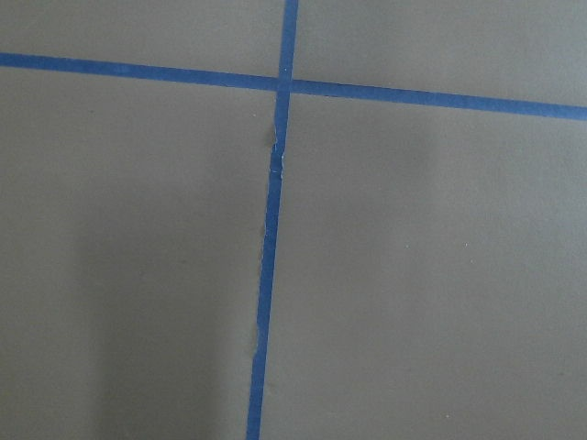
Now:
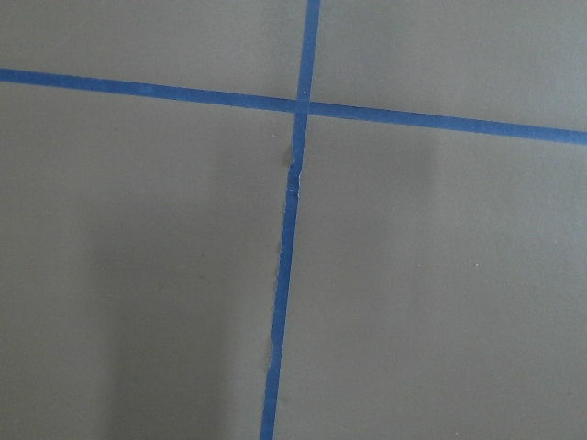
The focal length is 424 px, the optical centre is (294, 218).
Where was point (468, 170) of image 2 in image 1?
[456, 148]
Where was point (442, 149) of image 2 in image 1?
[429, 127]
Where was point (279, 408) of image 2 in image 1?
[266, 394]
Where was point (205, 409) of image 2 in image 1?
[191, 396]
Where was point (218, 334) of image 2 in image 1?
[202, 320]
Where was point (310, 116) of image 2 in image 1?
[293, 95]
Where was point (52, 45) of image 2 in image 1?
[23, 24]
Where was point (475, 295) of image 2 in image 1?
[464, 276]
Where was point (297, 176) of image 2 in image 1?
[280, 157]
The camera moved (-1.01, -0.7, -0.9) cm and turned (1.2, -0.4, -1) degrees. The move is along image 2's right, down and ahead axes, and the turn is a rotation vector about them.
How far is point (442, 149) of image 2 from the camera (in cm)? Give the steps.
Same point in image 1: (429, 127)
Lens distortion: small
Corrected for the turn = (429, 127) rotated by (-1.2, 0.4, 1) degrees = (433, 138)
Shift in y = 138 - 149 = -11 px
Pixels from centre = 138 - 218 = -80 px
Depth = (focal length * move down - pixels from centre * move ahead) / shift = (424 * (-0.7) - (-80) * (-0.9)) / (-11) = (-296.8 - 72) / (-11) = -368.8 / (-11) = 33.5 cm
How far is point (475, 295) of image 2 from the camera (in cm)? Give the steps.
Same point in image 1: (464, 276)
Lens distortion: small
Corrected for the turn = (464, 276) rotated by (-1.2, 0.4, 1) degrees = (467, 288)
Shift in x = 467 - 475 = -8 px, too small to triangulate
Depth: about 33.4 cm
